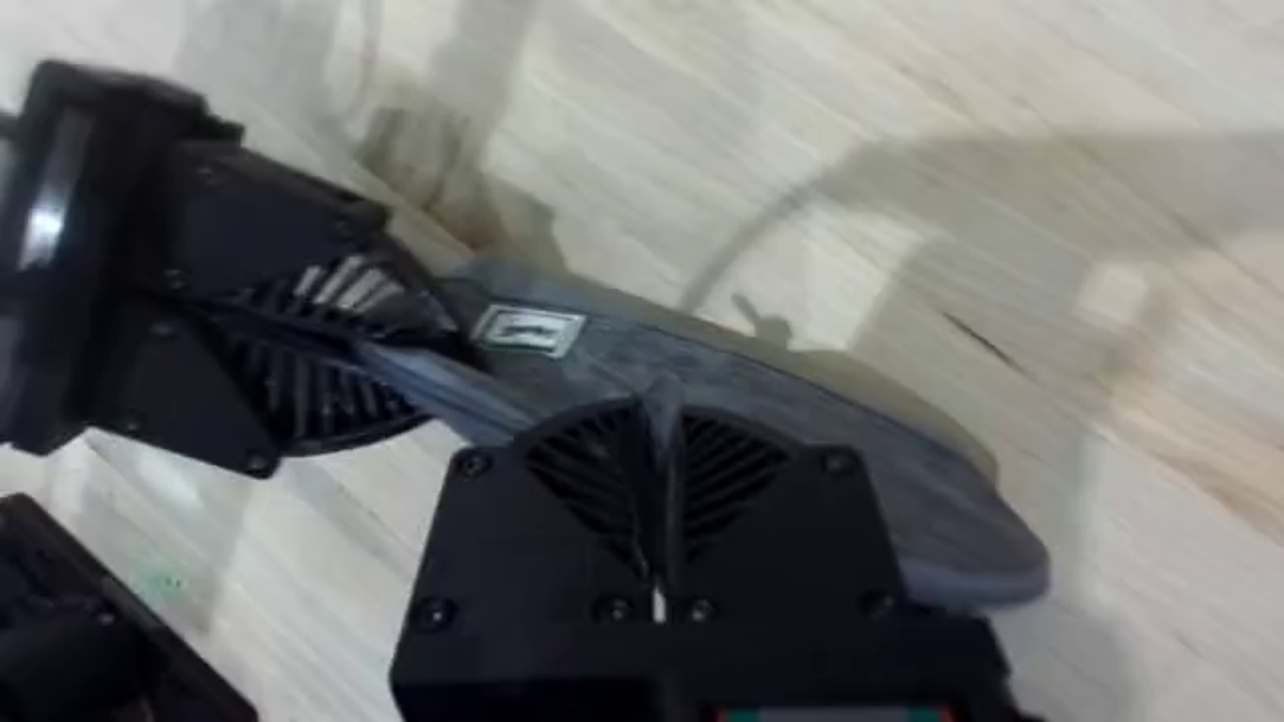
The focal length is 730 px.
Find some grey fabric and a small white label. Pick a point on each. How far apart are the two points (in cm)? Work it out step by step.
Grey fabric: at (974, 558), depth ≈ 20.2 cm
Small white label: at (514, 329), depth ≈ 24.4 cm
Difference across the image ≈ 14.9 cm
Depth difference = 24.4 − 20.2 = 4.2 cm
Straight-line distance = √(difference across the image² + depth difference²) = √(14.9² + 4.2²) = 15.5 cm
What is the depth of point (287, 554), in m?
0.37
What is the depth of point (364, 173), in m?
0.32
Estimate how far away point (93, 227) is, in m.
0.18
